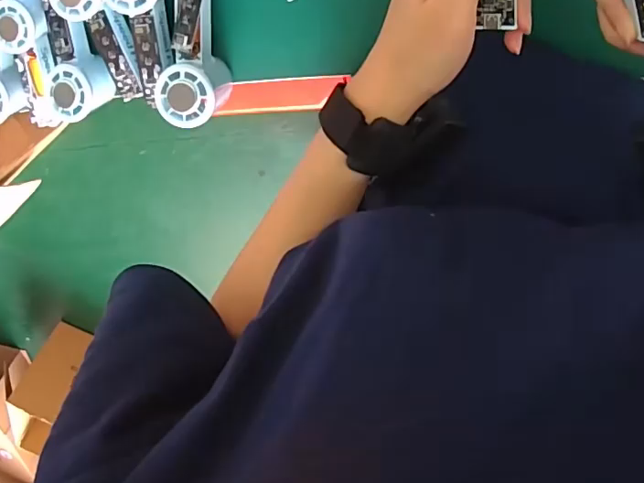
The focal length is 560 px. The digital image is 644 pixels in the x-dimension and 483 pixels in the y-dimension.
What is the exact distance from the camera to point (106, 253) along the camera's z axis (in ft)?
5.18

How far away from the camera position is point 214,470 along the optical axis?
179mm

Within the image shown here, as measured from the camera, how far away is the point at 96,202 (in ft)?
5.02

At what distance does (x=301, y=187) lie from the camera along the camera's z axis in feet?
1.05

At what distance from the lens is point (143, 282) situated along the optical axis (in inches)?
12.21

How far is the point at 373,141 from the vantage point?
297 millimetres
